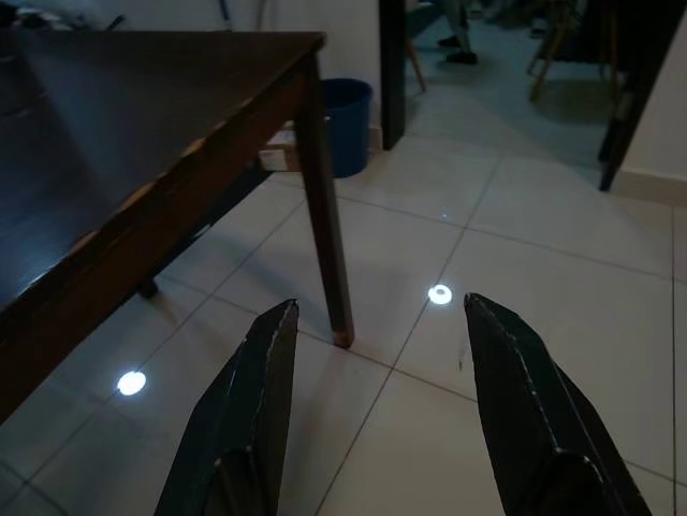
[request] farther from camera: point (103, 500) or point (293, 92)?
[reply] I think point (103, 500).
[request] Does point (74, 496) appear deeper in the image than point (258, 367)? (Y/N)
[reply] Y.
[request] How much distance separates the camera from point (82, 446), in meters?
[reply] 0.850 meters, roughly.
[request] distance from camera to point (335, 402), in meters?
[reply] Depth: 0.890 meters.
